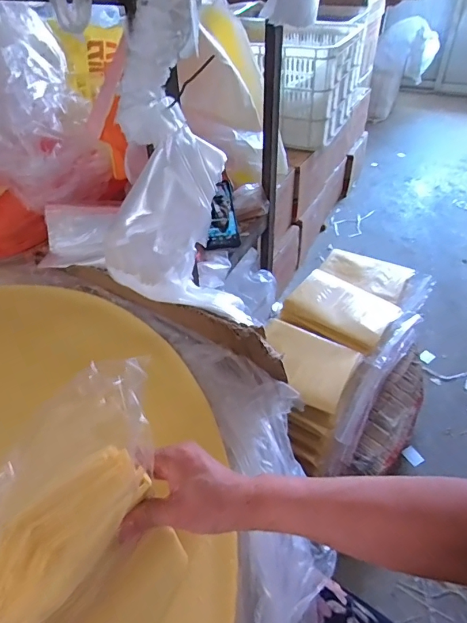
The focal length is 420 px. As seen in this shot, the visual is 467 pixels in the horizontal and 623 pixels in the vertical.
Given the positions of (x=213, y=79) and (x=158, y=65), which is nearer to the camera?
(x=158, y=65)

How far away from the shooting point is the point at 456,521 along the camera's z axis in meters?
0.321

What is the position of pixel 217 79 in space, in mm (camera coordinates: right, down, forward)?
(-31, -460, 800)

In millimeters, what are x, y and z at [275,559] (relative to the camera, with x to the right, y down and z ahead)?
(45, 266, 475)

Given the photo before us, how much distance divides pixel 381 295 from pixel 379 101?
2.104 meters

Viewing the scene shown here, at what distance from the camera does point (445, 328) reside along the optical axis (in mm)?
1347

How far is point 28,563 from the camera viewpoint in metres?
0.296

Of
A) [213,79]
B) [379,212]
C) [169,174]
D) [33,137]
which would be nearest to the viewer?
[169,174]

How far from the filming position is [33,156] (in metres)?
0.698

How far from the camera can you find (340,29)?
139.4 centimetres

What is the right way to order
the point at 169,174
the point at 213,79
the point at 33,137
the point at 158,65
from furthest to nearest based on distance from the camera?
the point at 213,79
the point at 33,137
the point at 169,174
the point at 158,65

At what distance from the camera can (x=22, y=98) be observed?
688mm

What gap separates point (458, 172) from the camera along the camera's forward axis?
6.835ft

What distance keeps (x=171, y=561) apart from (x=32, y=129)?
0.673m

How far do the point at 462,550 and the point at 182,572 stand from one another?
0.911 ft

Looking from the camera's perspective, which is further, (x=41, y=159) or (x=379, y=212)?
(x=379, y=212)

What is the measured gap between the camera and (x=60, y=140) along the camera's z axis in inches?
28.60

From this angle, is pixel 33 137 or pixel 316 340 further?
pixel 316 340

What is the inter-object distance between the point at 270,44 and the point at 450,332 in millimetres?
1039

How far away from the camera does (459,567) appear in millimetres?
328

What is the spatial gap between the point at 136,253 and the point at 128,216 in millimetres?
52

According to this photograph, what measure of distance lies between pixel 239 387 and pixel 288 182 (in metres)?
0.836

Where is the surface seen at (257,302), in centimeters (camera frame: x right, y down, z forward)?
(5.3, -2.1, 93.6)
